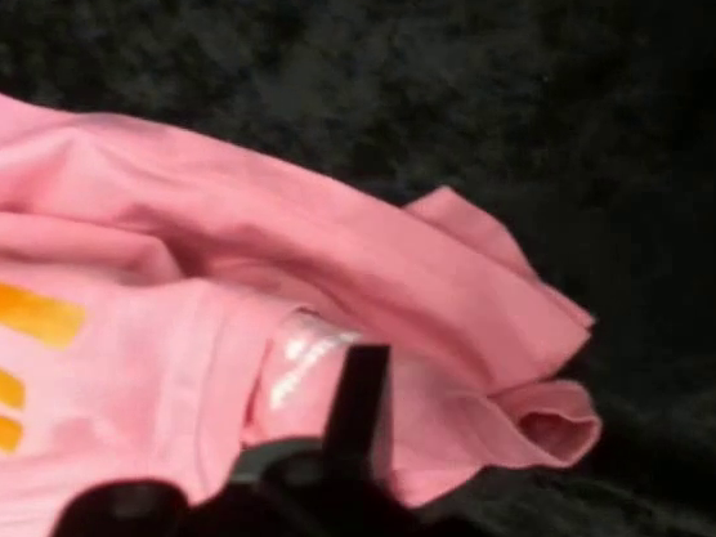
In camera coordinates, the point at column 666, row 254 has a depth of 10.5 in.
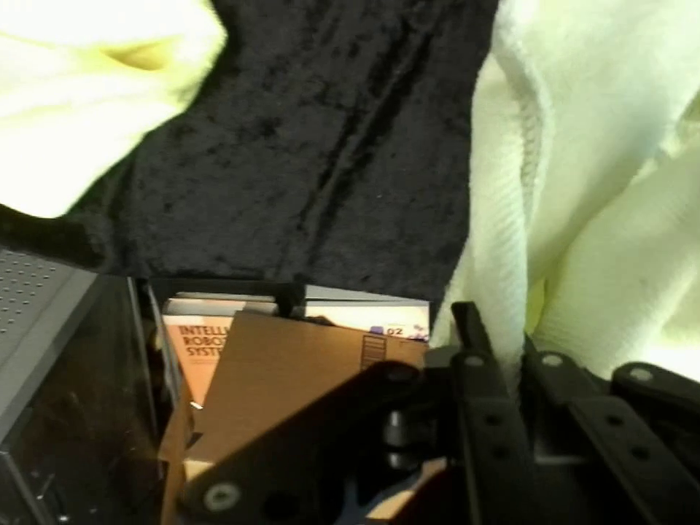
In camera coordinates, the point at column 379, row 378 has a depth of 4.6 in.
